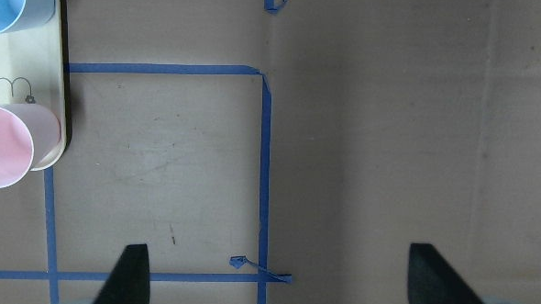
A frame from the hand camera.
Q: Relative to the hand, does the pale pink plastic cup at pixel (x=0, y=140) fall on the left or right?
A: The answer is left.
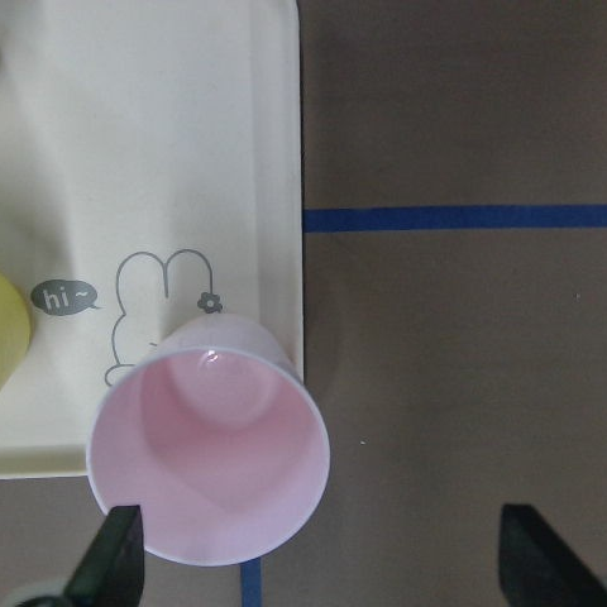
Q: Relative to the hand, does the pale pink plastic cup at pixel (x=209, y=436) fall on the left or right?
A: The answer is left.
